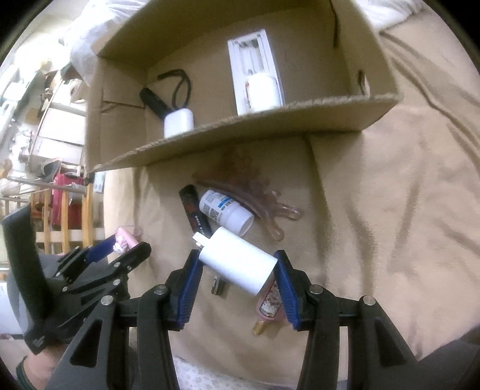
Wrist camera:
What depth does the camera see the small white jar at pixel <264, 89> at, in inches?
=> 4.7 inches
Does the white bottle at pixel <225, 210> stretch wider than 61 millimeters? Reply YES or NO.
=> NO
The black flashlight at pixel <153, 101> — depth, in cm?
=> 20.6 centimeters
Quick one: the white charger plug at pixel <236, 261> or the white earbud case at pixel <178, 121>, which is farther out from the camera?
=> The white earbud case
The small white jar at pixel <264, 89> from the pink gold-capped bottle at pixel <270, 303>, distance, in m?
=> 0.169 meters
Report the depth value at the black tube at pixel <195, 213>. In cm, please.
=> 18.4 centimeters
